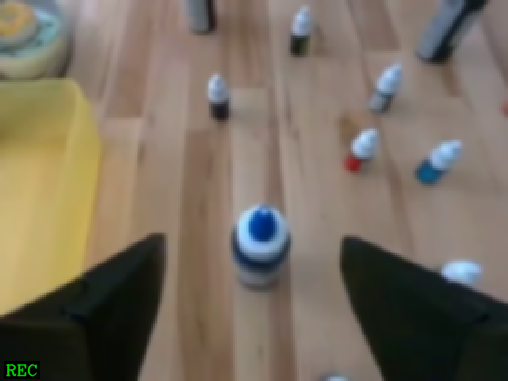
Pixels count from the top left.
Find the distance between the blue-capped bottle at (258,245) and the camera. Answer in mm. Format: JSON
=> {"answer_mm": 177}
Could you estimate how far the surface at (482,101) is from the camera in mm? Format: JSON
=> {"answer_mm": 338}
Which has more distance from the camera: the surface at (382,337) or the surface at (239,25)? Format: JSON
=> {"answer": "surface at (239,25)"}
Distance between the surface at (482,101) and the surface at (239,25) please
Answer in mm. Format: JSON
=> {"answer_mm": 257}
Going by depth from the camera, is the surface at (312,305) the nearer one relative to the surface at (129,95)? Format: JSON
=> {"answer": true}
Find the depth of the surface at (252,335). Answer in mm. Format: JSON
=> {"answer_mm": 245}
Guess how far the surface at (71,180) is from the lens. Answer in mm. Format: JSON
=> {"answer_mm": 244}
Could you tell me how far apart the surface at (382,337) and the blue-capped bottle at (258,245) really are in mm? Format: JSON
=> {"answer_mm": 95}
